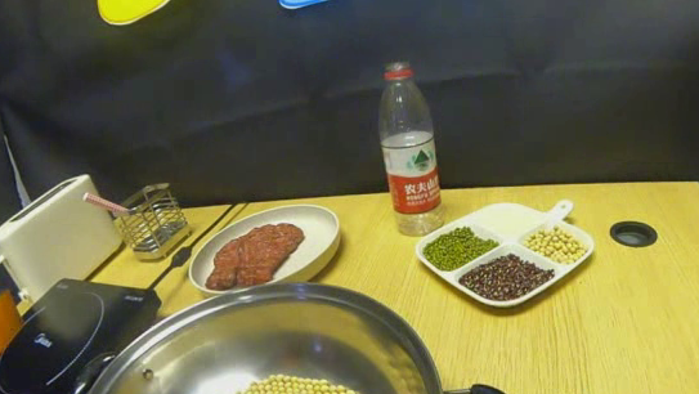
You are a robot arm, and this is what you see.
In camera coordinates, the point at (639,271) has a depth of 12.5 inches.
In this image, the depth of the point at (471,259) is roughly 15.7 inches.
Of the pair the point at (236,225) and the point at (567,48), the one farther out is the point at (236,225).
